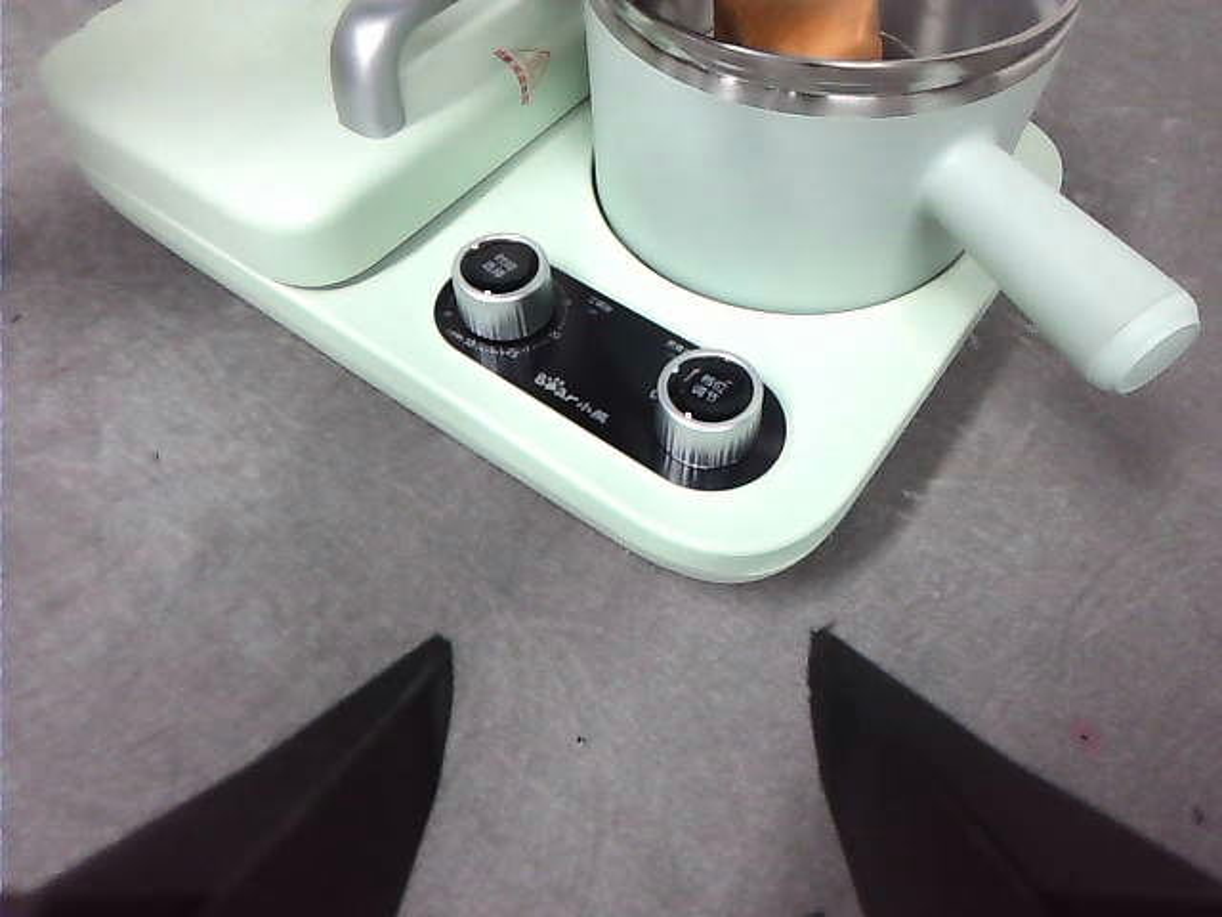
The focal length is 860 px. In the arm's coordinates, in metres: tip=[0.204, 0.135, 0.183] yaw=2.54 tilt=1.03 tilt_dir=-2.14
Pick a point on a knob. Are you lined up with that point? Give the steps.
Knob: pixel (711, 392)
Spot straight below the gripper: (654, 901)
Offset right in the image ~ 0.021 m
Offset up in the image ~ 0.125 m
Image right, in the arm's axes = (cos(yaw), sin(yaw)) = (cos(2.54), sin(2.54)) = (-0.824, 0.566)
Image up, in the arm's axes = (-sin(yaw), cos(yaw)) = (-0.566, -0.824)
Move = offset right * image right + offset up * image up = 0.021 * (-0.824, 0.566) + 0.125 * (-0.566, -0.824) = (-0.088, -0.091) m
New position = tip + move = (0.204, 0.135) + (-0.088, -0.091) = (0.116, 0.044) m
Length of the move = sqrt((-0.088)**2 + (-0.091)**2) = 0.127 m
Lined up (within 0.02 m)? 0.127 >= 0.02, so no
